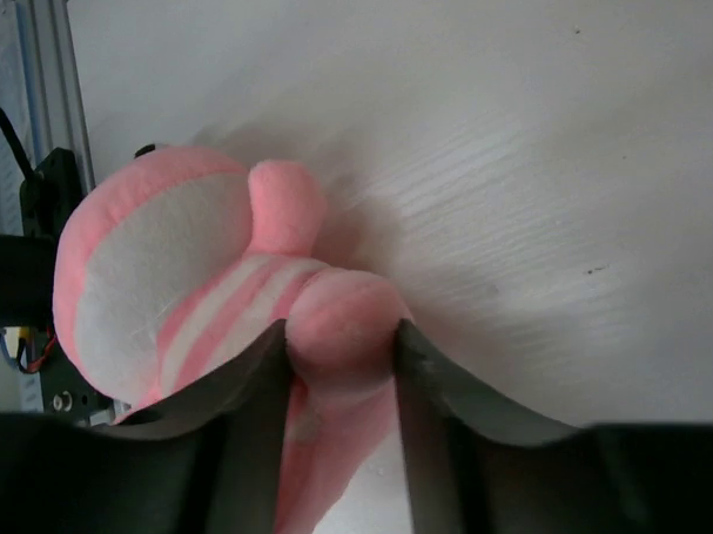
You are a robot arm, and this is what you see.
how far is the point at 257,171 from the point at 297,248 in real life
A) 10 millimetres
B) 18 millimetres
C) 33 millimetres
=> C
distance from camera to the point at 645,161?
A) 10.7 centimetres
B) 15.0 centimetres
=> B
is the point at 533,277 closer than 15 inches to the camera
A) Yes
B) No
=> A
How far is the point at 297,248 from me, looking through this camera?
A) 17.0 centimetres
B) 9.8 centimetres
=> A
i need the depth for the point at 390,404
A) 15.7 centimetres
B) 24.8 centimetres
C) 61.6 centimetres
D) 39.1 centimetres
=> A
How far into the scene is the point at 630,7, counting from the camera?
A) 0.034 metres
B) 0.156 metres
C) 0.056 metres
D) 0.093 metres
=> B
